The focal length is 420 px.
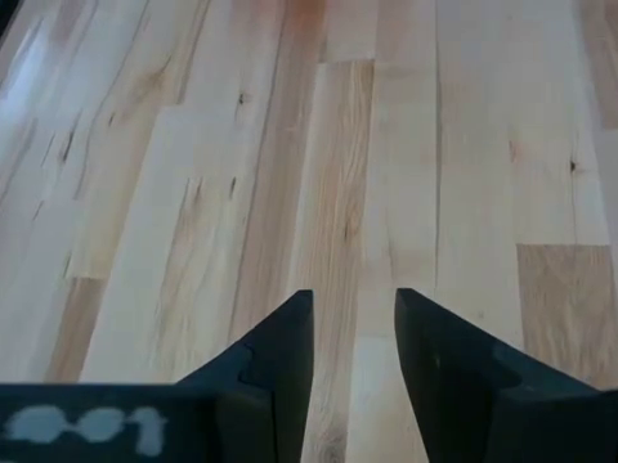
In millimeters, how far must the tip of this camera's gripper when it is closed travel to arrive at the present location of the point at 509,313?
144

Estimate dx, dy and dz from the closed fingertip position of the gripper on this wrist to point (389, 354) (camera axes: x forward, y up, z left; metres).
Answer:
(0.116, -0.046, -0.031)

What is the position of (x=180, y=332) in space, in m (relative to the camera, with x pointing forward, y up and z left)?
(0.262, -0.063, 0.080)

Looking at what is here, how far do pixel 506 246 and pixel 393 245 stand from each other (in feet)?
0.207

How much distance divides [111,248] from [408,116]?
22.9cm

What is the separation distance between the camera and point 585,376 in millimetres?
197

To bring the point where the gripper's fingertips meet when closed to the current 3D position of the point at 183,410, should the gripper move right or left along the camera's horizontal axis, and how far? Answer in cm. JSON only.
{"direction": "left", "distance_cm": 2.4}

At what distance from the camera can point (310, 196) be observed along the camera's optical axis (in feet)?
0.907

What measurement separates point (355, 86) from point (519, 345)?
20.2 centimetres

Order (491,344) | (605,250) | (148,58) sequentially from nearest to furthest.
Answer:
(491,344), (605,250), (148,58)

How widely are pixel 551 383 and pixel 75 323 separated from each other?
300 millimetres

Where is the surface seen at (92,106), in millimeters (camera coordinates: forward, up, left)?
(368, 110, 189)

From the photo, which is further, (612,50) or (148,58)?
(148,58)

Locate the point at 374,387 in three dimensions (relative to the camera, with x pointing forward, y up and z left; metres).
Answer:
(0.220, -0.083, -0.035)

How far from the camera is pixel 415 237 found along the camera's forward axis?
24.7cm

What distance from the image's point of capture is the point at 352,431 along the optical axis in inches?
8.46

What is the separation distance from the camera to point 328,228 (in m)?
0.264

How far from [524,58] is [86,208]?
0.333m

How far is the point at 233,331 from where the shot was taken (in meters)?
0.253

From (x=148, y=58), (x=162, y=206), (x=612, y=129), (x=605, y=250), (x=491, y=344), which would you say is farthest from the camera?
(x=148, y=58)

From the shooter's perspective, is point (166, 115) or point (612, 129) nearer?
point (612, 129)

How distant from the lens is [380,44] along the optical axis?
312 millimetres

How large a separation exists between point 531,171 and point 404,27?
0.149 metres

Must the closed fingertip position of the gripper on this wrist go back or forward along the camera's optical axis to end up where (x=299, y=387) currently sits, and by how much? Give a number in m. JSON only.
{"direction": "back", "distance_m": 0.032}

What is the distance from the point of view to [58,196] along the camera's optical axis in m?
0.336

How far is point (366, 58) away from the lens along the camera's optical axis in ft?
1.018
